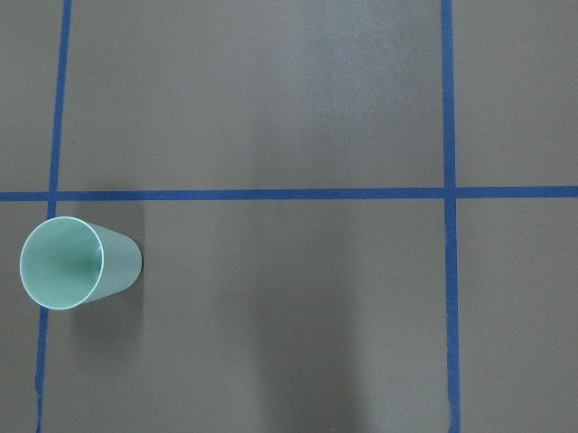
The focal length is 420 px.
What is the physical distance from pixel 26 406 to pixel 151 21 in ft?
1.389

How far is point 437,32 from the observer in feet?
1.286

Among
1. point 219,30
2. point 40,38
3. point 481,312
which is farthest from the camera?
point 40,38

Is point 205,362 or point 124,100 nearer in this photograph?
point 205,362

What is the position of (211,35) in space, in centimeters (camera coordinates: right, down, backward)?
(-8.0, -18.5, -42.9)

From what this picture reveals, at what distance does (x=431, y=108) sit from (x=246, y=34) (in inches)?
7.81

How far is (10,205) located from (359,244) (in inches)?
14.80

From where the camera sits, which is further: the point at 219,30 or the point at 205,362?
the point at 219,30

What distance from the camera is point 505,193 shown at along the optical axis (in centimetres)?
37.1

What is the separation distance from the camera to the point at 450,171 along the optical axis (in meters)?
0.380

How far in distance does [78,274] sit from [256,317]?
0.179 metres

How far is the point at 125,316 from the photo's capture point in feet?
1.372

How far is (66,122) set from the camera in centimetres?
44.8

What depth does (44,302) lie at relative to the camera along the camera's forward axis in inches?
13.47

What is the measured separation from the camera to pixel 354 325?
383mm

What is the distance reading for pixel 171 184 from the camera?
0.423m

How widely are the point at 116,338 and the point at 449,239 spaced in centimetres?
33.6

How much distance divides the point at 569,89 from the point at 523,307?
19.7cm

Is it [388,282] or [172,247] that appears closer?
[388,282]

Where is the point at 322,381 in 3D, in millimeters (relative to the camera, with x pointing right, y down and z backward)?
(31, 153, -383)

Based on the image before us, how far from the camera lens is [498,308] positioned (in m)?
0.364

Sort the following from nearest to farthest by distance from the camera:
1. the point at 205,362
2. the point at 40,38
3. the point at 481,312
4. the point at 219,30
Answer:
the point at 481,312 < the point at 205,362 < the point at 219,30 < the point at 40,38

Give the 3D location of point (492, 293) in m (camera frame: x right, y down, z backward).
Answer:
(0.179, 0.069, -0.366)
